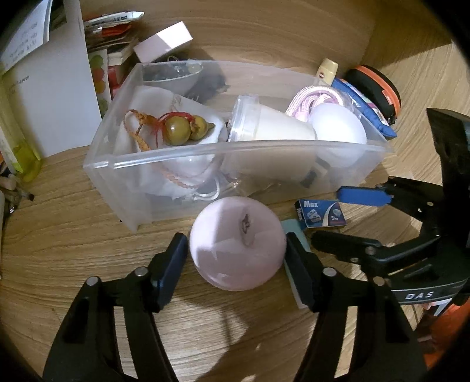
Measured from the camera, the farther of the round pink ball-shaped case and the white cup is the white cup.
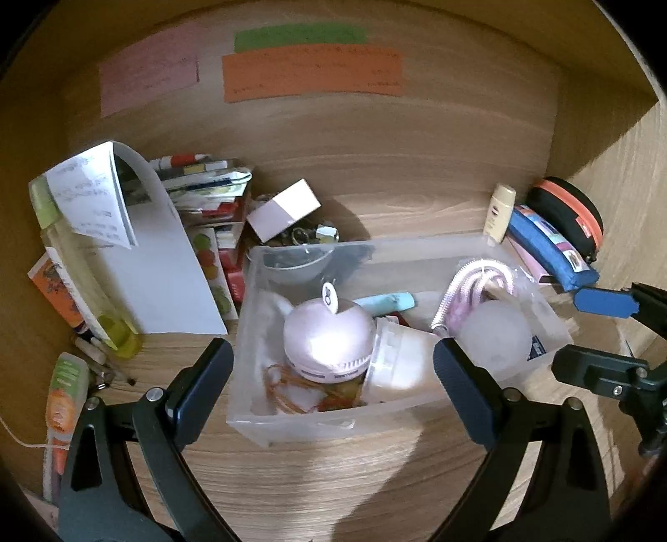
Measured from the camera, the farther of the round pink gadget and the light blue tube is the light blue tube.
